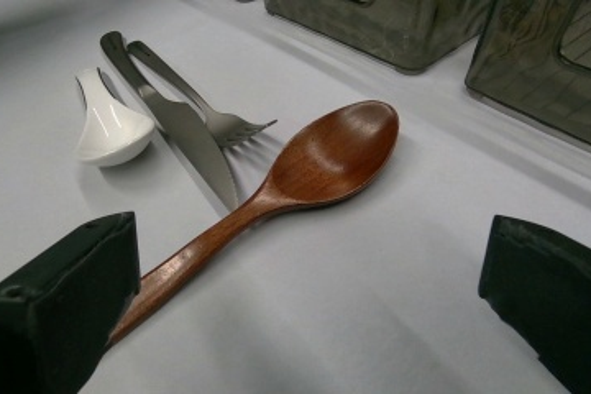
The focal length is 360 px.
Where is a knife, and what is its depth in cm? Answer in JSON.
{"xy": [179, 119], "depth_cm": 20.2}
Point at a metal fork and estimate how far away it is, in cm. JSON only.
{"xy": [232, 130], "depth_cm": 19.3}
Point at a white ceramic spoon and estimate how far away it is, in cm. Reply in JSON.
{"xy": [119, 128], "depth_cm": 19.2}
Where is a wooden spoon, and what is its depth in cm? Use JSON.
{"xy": [334, 156], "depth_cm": 15.7}
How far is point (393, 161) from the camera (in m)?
0.167
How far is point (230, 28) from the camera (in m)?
0.276
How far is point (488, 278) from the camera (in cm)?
8.5
